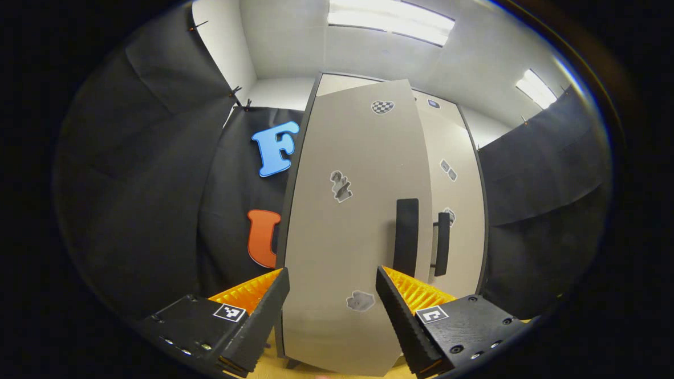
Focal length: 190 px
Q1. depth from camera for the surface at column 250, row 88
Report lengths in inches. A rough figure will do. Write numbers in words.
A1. fifty-nine inches

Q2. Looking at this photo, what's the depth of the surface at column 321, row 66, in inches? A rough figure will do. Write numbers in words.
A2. fifty-eight inches

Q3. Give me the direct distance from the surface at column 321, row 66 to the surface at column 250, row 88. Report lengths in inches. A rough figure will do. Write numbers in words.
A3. thirty-one inches

